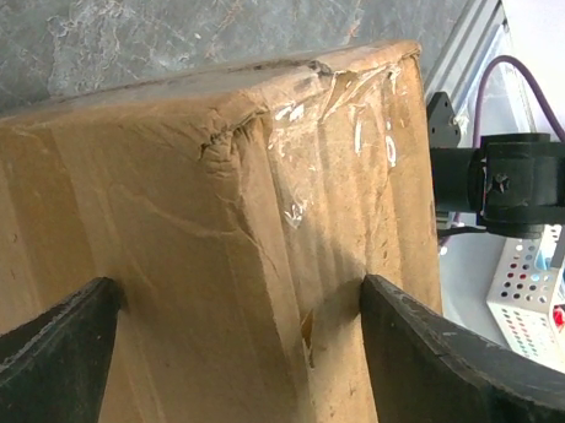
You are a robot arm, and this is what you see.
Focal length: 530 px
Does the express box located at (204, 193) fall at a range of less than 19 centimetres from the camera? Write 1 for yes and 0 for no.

1

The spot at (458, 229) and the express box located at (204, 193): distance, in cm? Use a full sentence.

From the spot at (458, 229) to the express box located at (204, 193) it is 47.8 centimetres.

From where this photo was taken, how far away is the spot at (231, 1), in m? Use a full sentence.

The camera is separated from the spot at (231, 1) by 0.350 metres.

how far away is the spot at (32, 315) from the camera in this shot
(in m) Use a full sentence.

The distance between the lens and the spot at (32, 315) is 0.197 metres.

